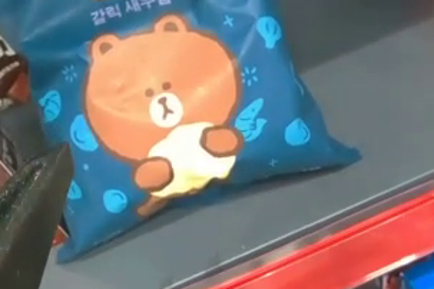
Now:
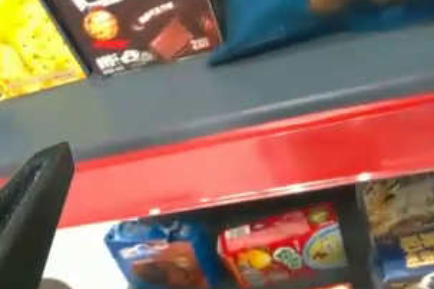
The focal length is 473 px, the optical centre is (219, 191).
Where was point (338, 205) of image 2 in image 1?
hidden
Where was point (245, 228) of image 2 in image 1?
out of view
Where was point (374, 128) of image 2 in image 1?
out of view
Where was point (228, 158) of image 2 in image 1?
out of view
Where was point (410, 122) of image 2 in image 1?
out of view
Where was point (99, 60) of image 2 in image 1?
out of view
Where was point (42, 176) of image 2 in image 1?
on the gripper
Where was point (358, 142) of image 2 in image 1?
out of view
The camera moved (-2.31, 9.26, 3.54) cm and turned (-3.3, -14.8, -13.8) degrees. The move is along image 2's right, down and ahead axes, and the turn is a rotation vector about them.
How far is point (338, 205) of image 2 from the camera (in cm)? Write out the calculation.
In image 1: hidden, so can't triangulate
Depth ≈ 64.4 cm
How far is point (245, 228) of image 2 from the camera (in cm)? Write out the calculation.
In image 1: out of view, so can't triangulate
Depth ≈ 63.5 cm
